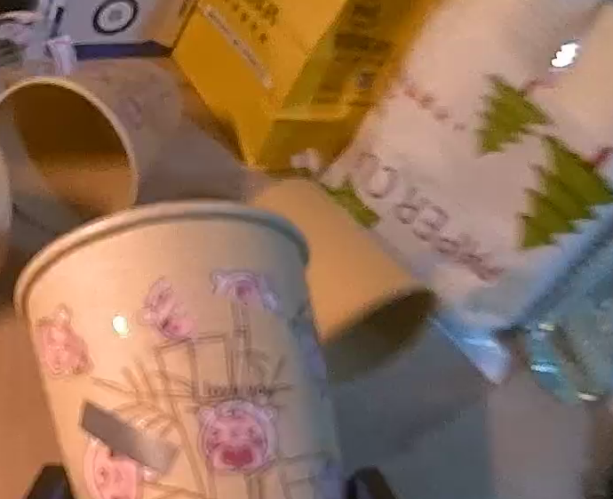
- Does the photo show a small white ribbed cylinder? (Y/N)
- N
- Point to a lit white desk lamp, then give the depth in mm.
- I don't see any lit white desk lamp in this image.
- Depth of the cup pack at column 524, row 143 from the viewer?
- 255 mm
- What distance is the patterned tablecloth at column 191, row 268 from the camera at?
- This image doesn't seem to have a patterned tablecloth in it.
